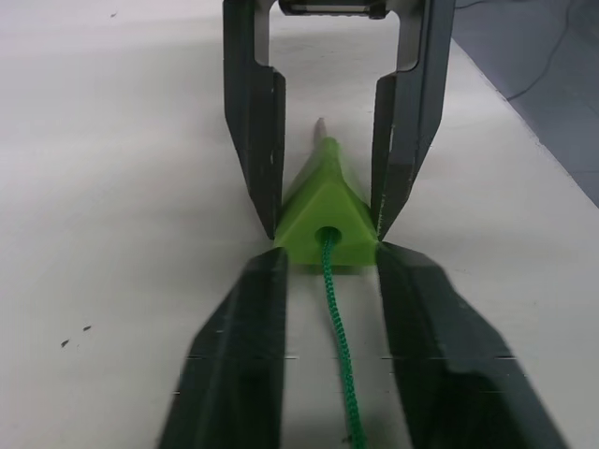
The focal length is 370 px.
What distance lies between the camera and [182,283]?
0.114m

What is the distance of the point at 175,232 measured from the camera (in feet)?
0.414

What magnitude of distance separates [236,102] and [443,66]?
0.056m

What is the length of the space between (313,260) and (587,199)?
113mm

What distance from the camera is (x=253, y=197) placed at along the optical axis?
4.26 inches

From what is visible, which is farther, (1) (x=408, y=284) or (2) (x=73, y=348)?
(2) (x=73, y=348)

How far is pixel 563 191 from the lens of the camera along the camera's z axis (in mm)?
141

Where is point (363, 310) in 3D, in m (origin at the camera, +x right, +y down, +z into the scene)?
(0.018, 0.025, 0.106)

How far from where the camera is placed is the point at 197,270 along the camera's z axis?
11.7 cm

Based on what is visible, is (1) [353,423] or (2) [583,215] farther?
(2) [583,215]

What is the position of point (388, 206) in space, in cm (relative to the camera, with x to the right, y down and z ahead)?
(2.5, -0.5, 10.4)

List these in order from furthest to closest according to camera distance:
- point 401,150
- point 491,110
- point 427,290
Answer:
point 491,110
point 401,150
point 427,290

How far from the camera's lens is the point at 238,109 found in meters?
0.103

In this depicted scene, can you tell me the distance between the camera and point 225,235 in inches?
4.92

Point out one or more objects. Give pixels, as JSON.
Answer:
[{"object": "lace", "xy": [335, 315]}]

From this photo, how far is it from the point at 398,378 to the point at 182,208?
91 mm

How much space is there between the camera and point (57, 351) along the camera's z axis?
0.102 meters

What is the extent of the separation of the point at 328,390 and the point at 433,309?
3.9 centimetres
